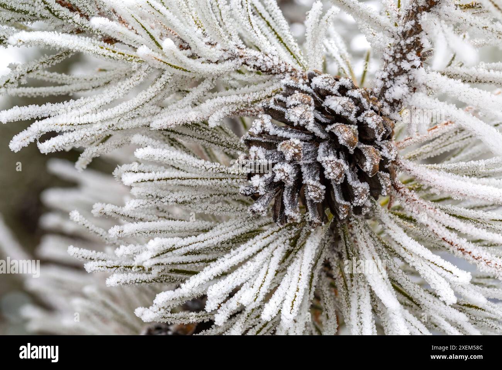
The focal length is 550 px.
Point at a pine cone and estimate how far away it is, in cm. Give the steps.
Position in the image: (319, 151)
Edge pixels: (256, 213), (375, 98)
Size in pixels = sqrt((375 - 256)^2 + (213 - 98)^2) = 165 px
Physical size ≈ 5.2 cm
Distance = focal length * physical size / size in pixels = 550 * 5.2 / 165 = 17.3 cm
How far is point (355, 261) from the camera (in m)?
0.19
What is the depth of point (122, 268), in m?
0.18
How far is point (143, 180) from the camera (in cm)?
17.2
